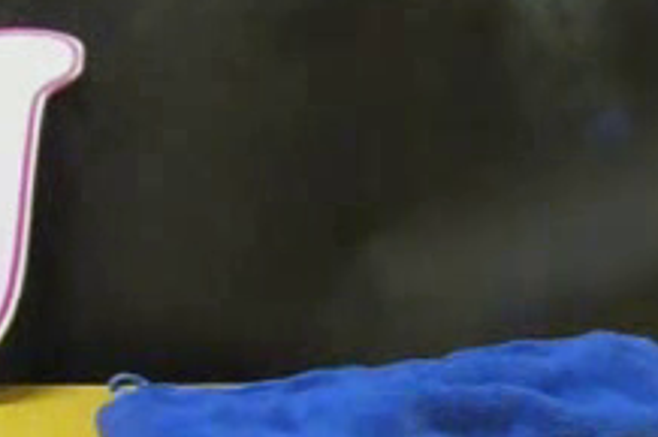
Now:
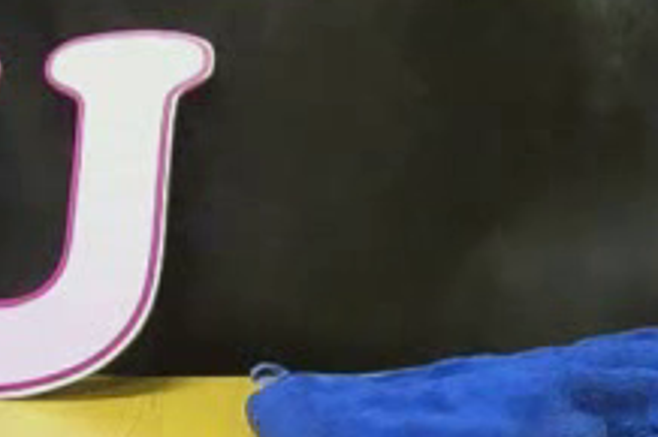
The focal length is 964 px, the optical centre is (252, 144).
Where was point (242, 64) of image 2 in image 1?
[113, 63]
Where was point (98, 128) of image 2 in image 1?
out of view
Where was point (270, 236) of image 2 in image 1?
[138, 241]
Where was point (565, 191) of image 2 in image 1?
[446, 194]
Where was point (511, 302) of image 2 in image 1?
[390, 309]
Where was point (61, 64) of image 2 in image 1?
out of view
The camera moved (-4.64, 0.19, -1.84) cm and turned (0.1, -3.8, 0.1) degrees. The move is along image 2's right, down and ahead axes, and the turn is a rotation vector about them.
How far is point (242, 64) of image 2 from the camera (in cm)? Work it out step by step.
Match in image 1: (113, 63)
Lens distortion: too large to triangulate
Depth by eye ≈ 66.8 cm
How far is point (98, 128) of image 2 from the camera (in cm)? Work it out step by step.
Match in image 1: out of view, so can't triangulate
Depth by eye ≈ 67.1 cm
